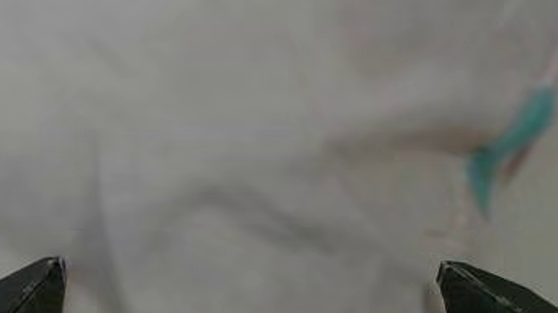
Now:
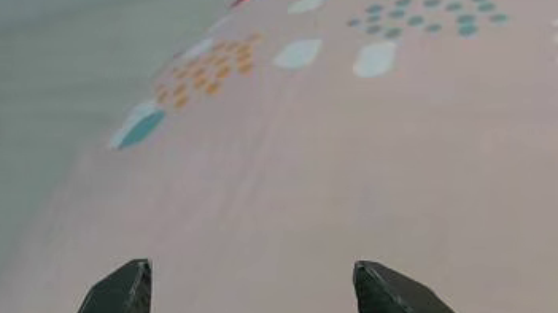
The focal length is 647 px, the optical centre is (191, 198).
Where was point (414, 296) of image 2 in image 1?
on the gripper
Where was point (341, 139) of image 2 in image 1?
out of view
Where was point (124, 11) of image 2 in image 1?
out of view
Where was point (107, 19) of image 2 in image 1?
out of view
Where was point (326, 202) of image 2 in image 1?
out of view
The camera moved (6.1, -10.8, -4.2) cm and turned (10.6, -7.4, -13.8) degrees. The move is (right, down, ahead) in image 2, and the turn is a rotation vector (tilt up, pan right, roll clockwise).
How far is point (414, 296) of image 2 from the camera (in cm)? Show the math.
Same point in image 1: it moves with the camera, so can't triangulate
Estimated depth ≈ 9.5 cm
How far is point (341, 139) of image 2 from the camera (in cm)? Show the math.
Same point in image 1: out of view, so can't triangulate
Estimated depth ≈ 22.6 cm
